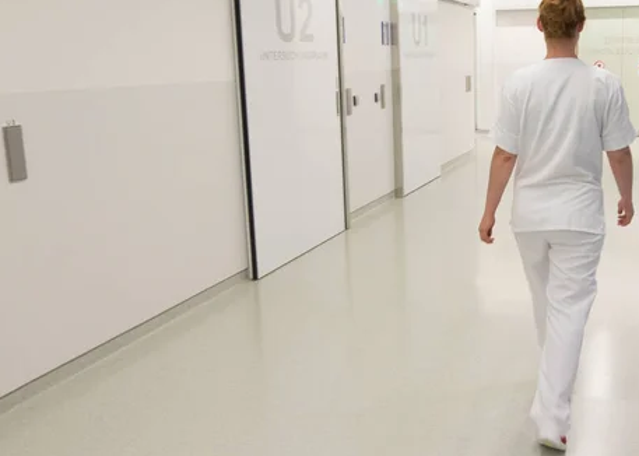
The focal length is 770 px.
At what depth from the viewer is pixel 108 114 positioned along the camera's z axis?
407 centimetres

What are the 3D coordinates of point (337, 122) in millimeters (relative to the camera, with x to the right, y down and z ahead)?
(161, -934, 6794)

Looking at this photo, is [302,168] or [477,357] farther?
[302,168]

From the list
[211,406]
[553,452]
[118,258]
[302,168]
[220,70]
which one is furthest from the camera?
[302,168]

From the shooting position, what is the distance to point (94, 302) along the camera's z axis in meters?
4.05

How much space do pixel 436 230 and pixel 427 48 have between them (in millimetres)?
3150

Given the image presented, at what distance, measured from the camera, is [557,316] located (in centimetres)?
298

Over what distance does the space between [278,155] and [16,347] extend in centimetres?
269

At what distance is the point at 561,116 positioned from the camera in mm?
2879

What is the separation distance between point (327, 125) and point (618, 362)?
3453mm

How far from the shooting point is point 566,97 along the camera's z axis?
9.39 ft

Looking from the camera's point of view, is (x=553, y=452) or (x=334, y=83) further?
(x=334, y=83)

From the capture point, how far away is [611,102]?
2.86 metres

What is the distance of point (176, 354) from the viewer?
4200 mm

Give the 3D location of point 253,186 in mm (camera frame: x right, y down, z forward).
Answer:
(-462, -290, 5419)

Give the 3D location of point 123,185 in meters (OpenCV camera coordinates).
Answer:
(-1.07, -0.23, 4.22)

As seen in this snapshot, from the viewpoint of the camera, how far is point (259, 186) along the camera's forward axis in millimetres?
5501

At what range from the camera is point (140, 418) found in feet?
11.3

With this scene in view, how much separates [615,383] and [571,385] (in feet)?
2.50

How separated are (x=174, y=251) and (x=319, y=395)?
154 cm

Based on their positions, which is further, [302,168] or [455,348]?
[302,168]

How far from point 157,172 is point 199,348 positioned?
1054 millimetres

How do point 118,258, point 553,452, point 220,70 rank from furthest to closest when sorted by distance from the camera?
1. point 220,70
2. point 118,258
3. point 553,452
